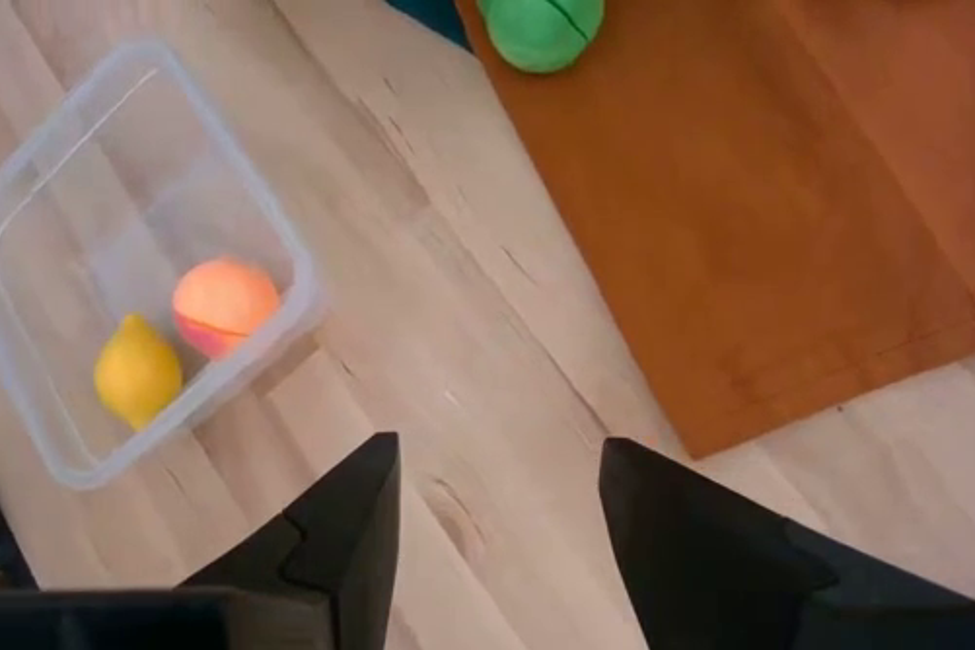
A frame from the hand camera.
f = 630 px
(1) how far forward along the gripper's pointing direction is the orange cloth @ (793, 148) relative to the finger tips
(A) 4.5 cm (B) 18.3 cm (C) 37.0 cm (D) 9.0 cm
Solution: (B)
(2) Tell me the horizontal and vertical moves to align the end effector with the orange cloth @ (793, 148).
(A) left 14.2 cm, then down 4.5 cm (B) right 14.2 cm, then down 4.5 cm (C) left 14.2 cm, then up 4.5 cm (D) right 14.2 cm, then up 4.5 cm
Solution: (D)
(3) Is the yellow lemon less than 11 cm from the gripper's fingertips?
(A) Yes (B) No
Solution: (B)
